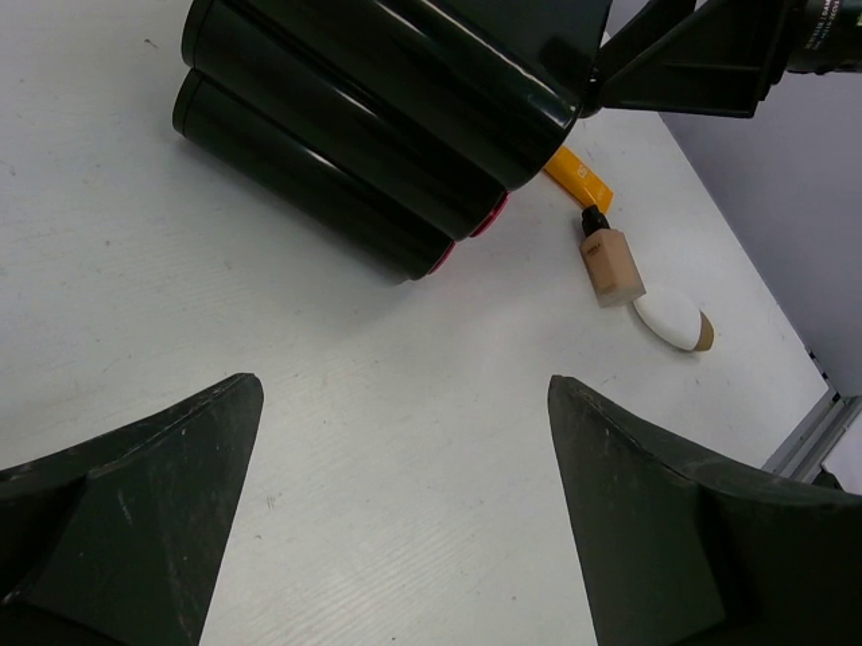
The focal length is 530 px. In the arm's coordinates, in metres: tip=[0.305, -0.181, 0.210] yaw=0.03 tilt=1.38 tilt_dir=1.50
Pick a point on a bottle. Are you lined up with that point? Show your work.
Bottle: pixel (606, 252)
Where the gripper would land if lowered straight down: (256, 491)
Error right in the image ~ 0.277 m
Error up in the image ~ 0.231 m
Image right, in the arm's axes = (cos(yaw), sin(yaw)) = (cos(0.03), sin(0.03)) = (1.000, 0.030)
Image up, in the arm's axes = (-sin(yaw), cos(yaw)) = (-0.030, 1.000)
Move = error right * image right + error up * image up = 0.277 * (1.000, 0.030) + 0.231 * (-0.030, 1.000) = (0.270, 0.239) m
Goal = tip + move = (0.305, -0.181) + (0.270, 0.239) = (0.575, 0.058) m
Length of the move = sqrt(0.270**2 + 0.239**2) = 0.361 m
Lined up (within 0.02 m)? 0.361 >= 0.02, so no
